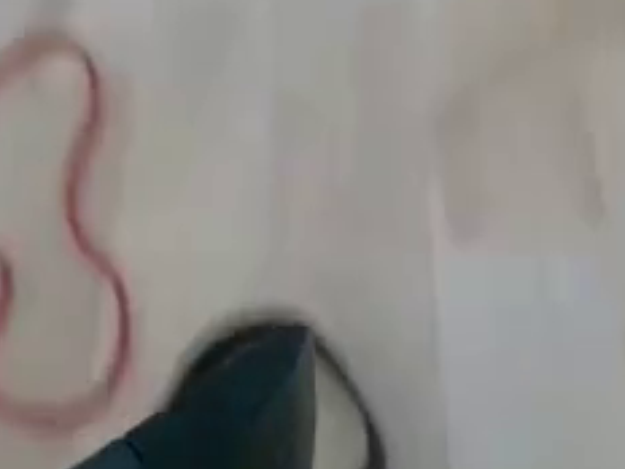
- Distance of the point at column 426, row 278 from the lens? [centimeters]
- 23 cm.
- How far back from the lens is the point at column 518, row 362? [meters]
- 0.22 m.
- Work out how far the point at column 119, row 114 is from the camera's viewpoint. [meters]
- 0.29 m.
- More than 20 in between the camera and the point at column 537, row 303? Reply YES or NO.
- NO.
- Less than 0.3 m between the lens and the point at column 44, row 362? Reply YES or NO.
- YES.
